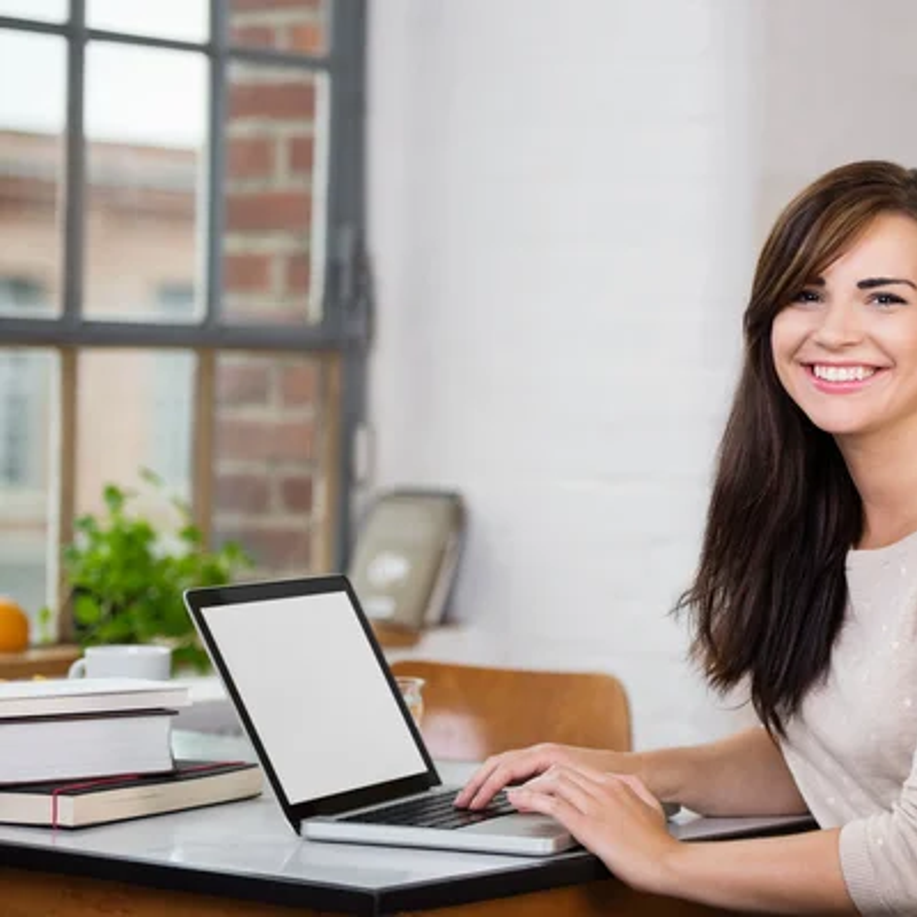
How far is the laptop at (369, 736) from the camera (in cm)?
299.5
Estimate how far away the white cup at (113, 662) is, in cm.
329.4
